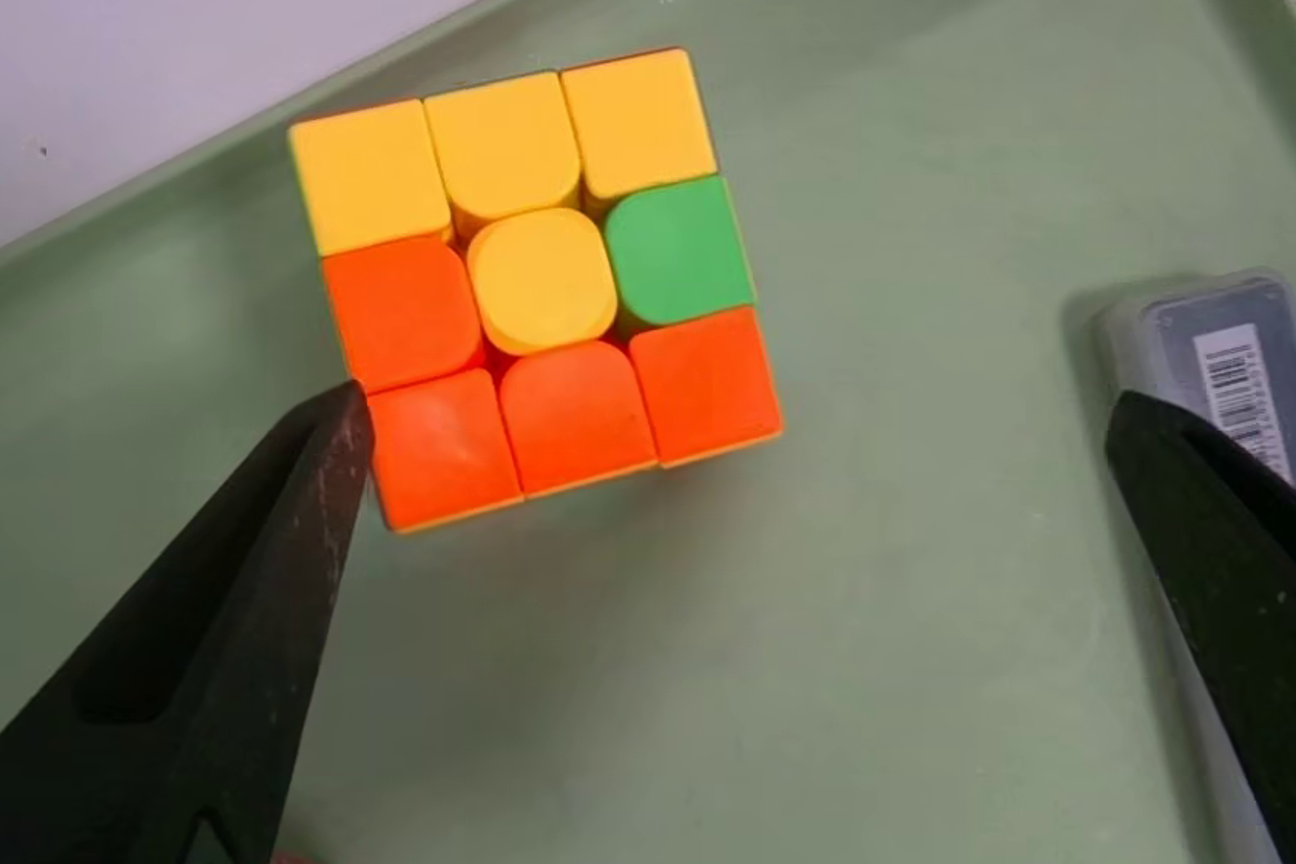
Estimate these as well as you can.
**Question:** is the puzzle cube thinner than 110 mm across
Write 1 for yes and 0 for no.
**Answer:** 1

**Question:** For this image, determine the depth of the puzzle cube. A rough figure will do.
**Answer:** 133 mm, roughly.

